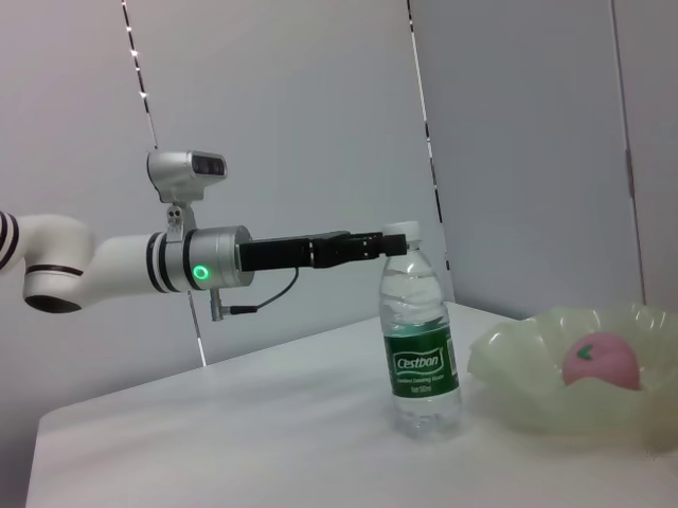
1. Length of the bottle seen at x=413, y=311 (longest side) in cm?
19.0 centimetres
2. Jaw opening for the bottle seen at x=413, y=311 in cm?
5.6 centimetres
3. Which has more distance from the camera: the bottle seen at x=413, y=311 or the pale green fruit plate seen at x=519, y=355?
the pale green fruit plate
